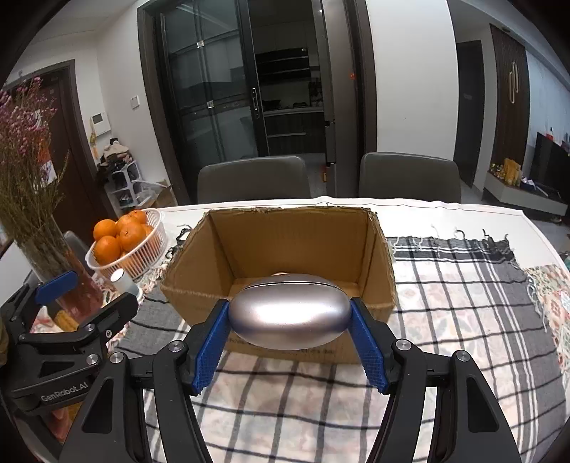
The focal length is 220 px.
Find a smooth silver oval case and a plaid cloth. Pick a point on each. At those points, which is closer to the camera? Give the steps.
Smooth silver oval case: pixel (289, 317), depth ≈ 9.6 cm
Plaid cloth: pixel (463, 296), depth ≈ 29.4 cm
Compare the depths: 9.6 < 29.4
Answer: smooth silver oval case
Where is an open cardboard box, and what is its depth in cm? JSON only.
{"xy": [200, 303], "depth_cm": 19.6}
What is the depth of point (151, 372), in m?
0.062
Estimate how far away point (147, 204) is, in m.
1.442
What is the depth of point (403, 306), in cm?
30.9
